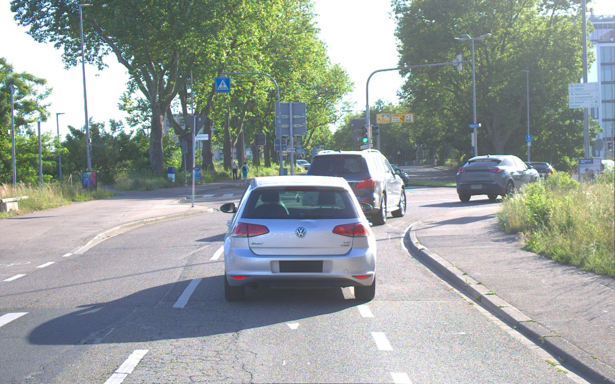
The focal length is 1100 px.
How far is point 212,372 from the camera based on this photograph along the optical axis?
8.29 metres

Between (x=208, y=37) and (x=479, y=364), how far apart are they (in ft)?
190

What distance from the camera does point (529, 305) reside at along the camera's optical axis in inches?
473

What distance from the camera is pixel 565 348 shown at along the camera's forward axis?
30.7 ft

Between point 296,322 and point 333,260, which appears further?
point 333,260

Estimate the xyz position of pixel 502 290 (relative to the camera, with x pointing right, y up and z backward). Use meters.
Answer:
(2.40, -1.23, -13.37)

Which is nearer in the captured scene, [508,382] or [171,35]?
[508,382]

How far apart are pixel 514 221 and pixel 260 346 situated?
45.9ft

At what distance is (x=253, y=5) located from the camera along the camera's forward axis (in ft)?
219

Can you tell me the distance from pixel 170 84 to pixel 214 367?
215ft

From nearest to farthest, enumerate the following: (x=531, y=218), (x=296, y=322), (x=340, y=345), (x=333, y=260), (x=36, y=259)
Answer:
(x=340, y=345)
(x=296, y=322)
(x=333, y=260)
(x=36, y=259)
(x=531, y=218)

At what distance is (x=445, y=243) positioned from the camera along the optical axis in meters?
20.4

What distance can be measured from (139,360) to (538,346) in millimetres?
3584

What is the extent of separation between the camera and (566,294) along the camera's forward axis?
41.5ft

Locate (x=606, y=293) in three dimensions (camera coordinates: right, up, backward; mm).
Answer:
(3443, -1200, -12560)

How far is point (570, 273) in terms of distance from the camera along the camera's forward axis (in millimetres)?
14727

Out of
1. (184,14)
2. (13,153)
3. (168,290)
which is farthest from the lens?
(184,14)

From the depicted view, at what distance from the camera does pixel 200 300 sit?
12732 mm

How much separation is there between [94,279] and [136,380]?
8204 mm

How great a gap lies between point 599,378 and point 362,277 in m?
3.94

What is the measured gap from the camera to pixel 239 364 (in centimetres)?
877

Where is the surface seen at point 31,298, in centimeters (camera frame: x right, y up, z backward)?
(-340, -136, -1365)

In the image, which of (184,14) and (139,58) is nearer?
(184,14)
